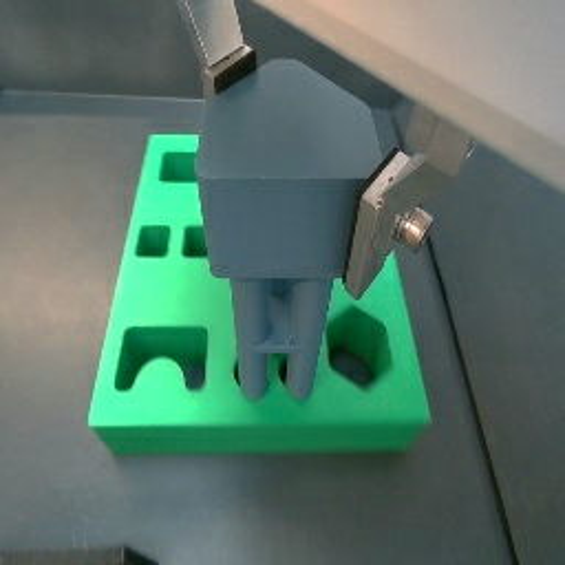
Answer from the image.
What's farther from the viewpoint: the point at x=517, y=252 or the point at x=40, y=464? The more distant is the point at x=517, y=252.
From this vantage point, how far off is the point at x=38, y=391 in m? 0.276 m, roughly.
Estimate the distance between the camera and the point at x=224, y=347. [m] The camera is 0.249 m from the point at x=224, y=347.
checking depth order, the point at x=307, y=427 or the point at x=497, y=435 nearer the camera? That would be the point at x=307, y=427.
what depth is the point at x=175, y=281 at
[m] Its depth is about 0.272 m.
